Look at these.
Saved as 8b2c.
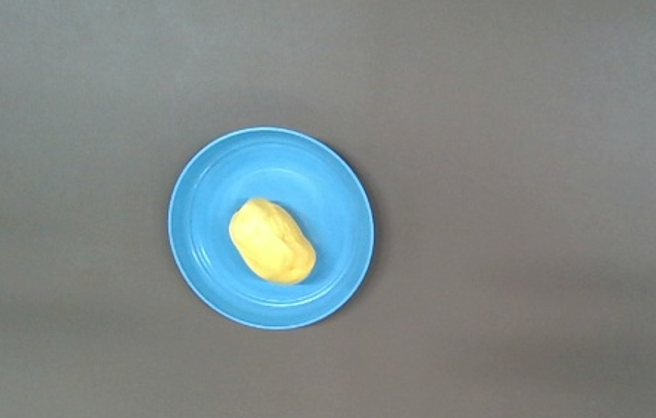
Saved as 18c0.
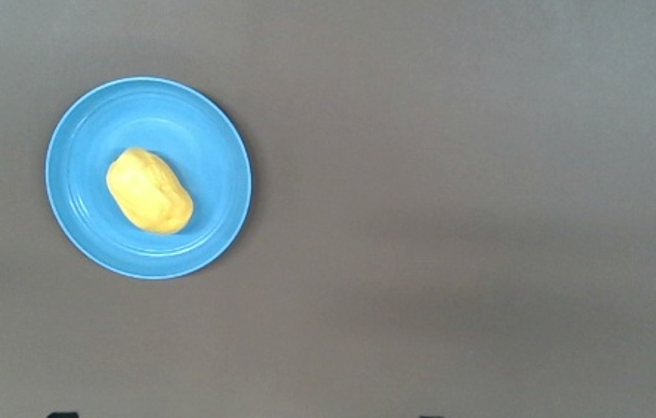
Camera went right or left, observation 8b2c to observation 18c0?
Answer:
right
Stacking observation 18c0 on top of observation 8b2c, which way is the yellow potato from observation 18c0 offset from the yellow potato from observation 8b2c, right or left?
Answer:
left
